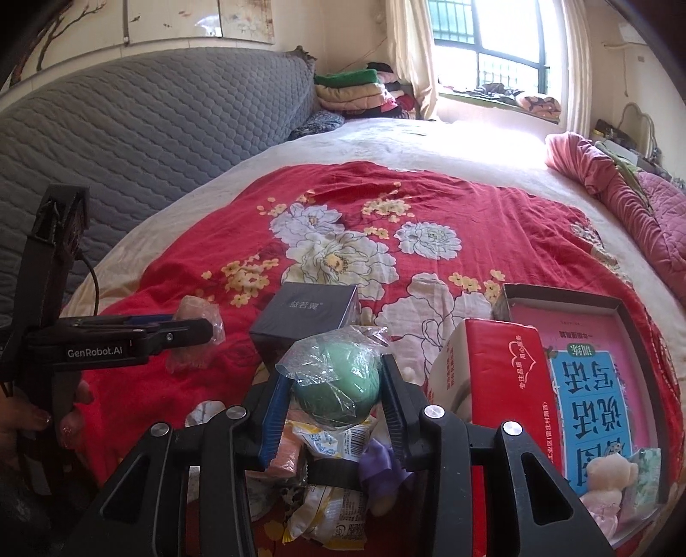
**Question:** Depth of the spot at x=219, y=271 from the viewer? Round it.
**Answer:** 0.36 m

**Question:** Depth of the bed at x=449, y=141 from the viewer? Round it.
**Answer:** 0.92 m

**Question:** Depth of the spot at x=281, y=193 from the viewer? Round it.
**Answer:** 0.54 m

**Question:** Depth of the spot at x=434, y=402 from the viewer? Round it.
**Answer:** 0.16 m

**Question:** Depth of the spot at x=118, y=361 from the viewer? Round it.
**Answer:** 0.10 m

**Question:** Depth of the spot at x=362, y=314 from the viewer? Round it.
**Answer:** 0.29 m

